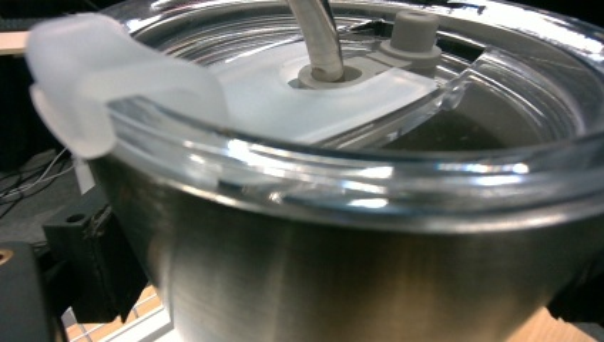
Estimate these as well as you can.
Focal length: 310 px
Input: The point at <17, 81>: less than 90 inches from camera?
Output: yes
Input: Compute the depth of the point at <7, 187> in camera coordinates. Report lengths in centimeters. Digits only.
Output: 156.2
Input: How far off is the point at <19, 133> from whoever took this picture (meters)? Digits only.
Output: 1.568
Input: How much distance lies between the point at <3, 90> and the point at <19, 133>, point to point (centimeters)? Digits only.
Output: 22.2
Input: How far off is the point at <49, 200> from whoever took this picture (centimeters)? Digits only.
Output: 157.0
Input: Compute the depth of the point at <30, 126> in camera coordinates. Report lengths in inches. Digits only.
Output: 62.7
